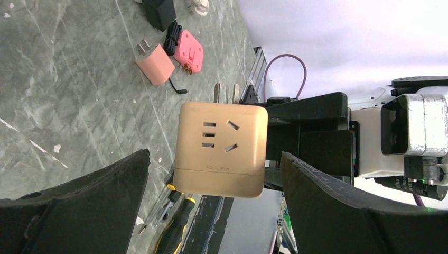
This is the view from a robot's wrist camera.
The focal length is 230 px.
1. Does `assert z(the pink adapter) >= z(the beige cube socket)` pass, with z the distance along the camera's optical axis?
Yes.
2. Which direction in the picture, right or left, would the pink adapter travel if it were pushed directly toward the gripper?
Right.
